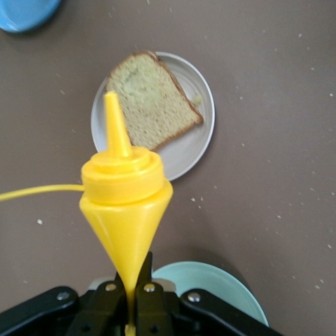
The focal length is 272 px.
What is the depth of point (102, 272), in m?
0.458
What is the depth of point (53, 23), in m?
0.504
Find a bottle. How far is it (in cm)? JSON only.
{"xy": [127, 203], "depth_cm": 11.2}
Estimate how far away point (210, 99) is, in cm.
37.2
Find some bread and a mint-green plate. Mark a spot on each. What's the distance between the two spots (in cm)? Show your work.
Bread: at (151, 102), depth ≈ 40.1 cm
Mint-green plate: at (225, 283), depth ≈ 37.3 cm
Offset in the image plane ≈ 27.7 cm
Depth offset = 40.1 - 37.3 = 2.8 cm
Total distance = √(offset in the image plane² + depth offset²) = √(27.7² + 2.8²) = 27.8 cm
